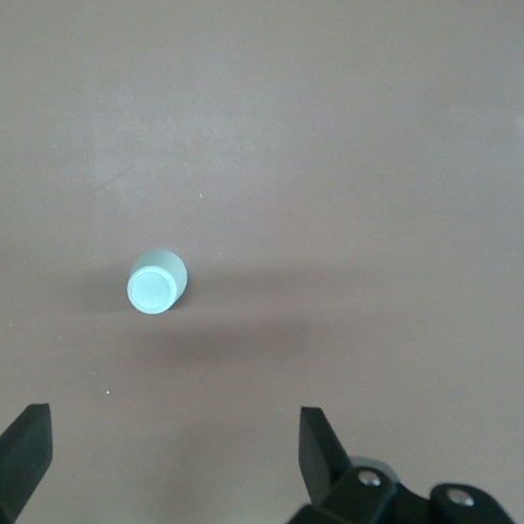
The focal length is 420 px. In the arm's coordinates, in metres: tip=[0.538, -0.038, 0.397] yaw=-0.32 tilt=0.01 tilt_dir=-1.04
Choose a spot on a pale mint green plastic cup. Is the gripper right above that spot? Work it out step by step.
Pale mint green plastic cup: at (157, 281)
Spot straight below the gripper: (195, 272)
Gap right in the image ≈ -0.042 m
Gap up in the image ≈ 0.003 m
Image right, in the arm's axes = (cos(yaw), sin(yaw)) = (cos(-0.32), sin(-0.32)) = (0.949, -0.315)
Image up, in the arm's axes = (-sin(yaw), cos(yaw)) = (0.315, 0.949)
Move = gap right × image right + gap up × image up = -0.042 × (0.949, -0.315) + 0.003 × (0.315, 0.949) = (-0.039, 0.016) m
New position = tip + move = (0.538, -0.038) + (-0.039, 0.016) = (0.499, -0.022) m
Distance to move = √((-0.039)² + 0.016²) = 0.042 m
Lined up (within 0.02 m)? 0.042 ≥ 0.02, so no
